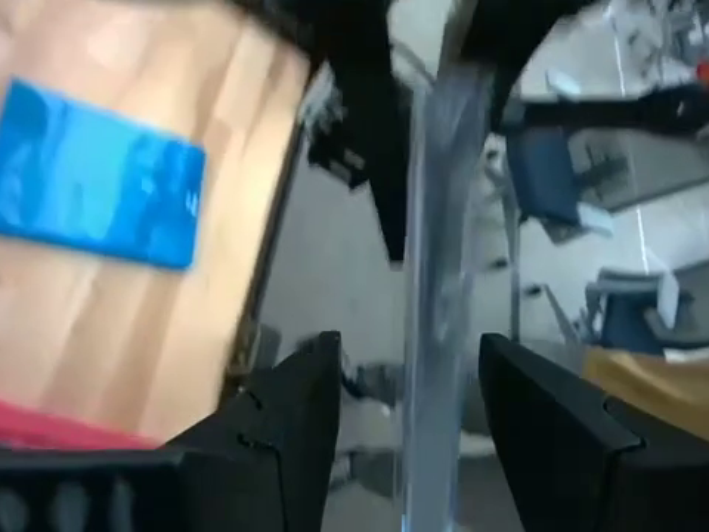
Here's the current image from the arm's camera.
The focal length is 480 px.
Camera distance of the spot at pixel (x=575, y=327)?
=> About 103.1 in from the camera.
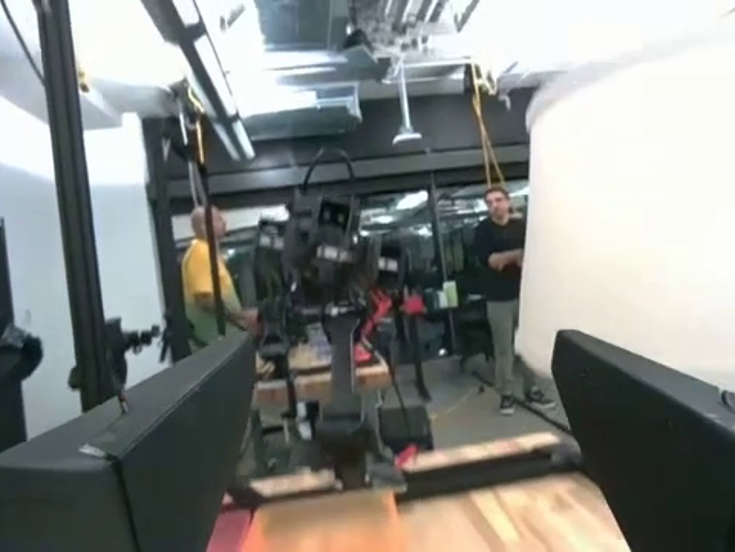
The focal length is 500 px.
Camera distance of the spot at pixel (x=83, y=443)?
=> About 2.4 in from the camera.
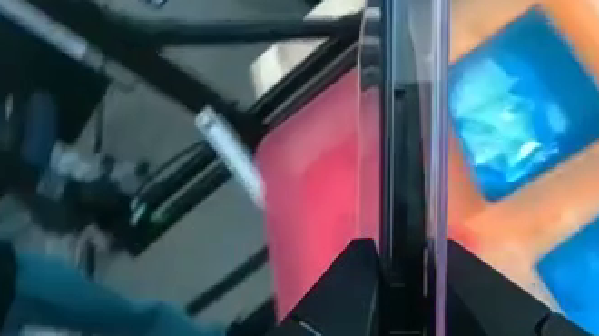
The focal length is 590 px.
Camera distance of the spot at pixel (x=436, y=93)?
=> About 3.4 in from the camera.
